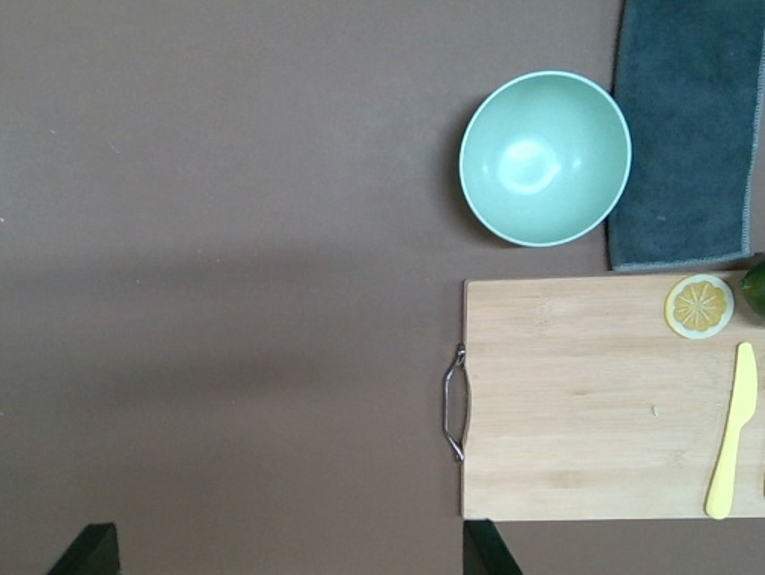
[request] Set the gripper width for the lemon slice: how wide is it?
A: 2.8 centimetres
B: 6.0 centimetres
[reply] B
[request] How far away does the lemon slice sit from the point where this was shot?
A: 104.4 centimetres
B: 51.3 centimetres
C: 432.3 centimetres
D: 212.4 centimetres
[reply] B
